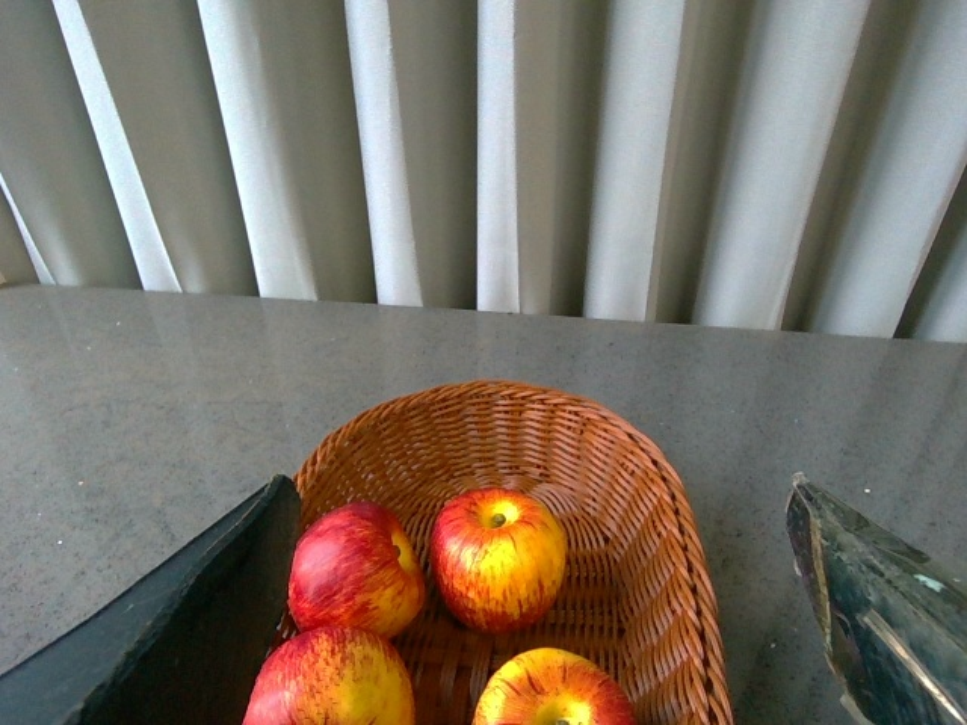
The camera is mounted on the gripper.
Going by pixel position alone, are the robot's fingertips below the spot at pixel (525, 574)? No.
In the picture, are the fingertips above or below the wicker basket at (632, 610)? In the picture, the fingertips are above the wicker basket at (632, 610).
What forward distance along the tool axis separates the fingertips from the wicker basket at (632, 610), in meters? Looks like 0.139 m.
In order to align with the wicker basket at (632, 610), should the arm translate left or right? It's right for the wicker basket at (632, 610).
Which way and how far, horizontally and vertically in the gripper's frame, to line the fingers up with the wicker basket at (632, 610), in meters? Move 0.072 m right and 0.205 m down.
